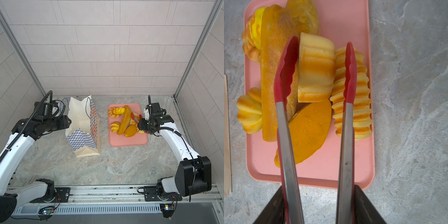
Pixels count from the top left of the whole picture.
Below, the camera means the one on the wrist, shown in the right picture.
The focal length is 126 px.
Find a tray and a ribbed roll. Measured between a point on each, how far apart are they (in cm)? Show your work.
Tray: at (320, 170), depth ~ 24.5 cm
Ribbed roll: at (316, 69), depth ~ 14.9 cm
Offset across the image ~ 14.7 cm
Depth offset = 24.5 - 14.9 = 9.6 cm
Distance = sqrt(offset across the image**2 + depth offset**2) = sqrt(14.7**2 + 9.6**2) = 17.6 cm
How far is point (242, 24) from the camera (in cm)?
31.1
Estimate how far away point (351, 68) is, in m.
0.11
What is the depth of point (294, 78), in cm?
17.0
